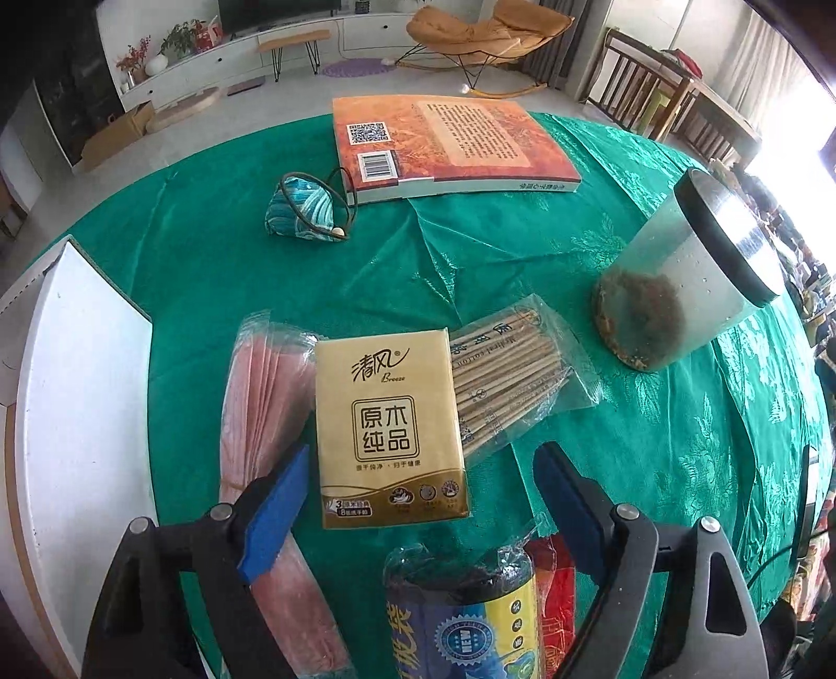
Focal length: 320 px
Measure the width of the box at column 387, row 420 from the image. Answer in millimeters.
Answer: 52 millimeters
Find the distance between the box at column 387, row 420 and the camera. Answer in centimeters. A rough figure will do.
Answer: 11 centimeters
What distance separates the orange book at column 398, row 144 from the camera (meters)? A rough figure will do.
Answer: 0.21 meters
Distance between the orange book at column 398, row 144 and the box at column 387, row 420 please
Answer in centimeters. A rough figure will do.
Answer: 21 centimeters
